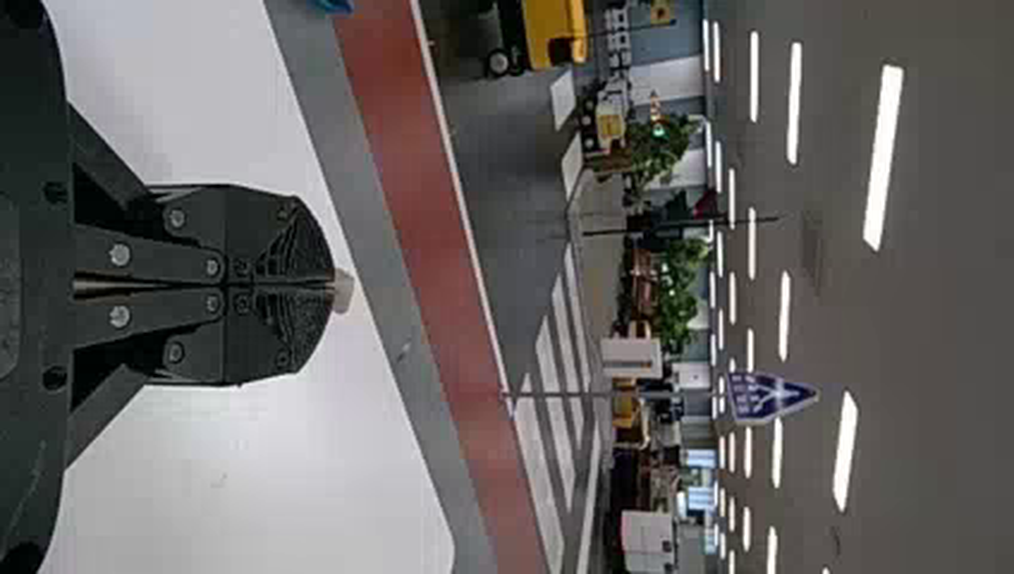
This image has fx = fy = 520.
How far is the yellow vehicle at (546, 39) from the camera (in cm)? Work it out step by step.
Physical span ≈ 63.1 cm
Opposite edges: (503, 39), (587, 39)
Span in the image = 587 − 503 = 84 px
Distance = focal length × physical span / span in the image = 520 × 63.1 / 84 = 390.6 cm
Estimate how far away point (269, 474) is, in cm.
51.0
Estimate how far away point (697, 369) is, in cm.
1242.5
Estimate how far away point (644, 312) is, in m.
10.839
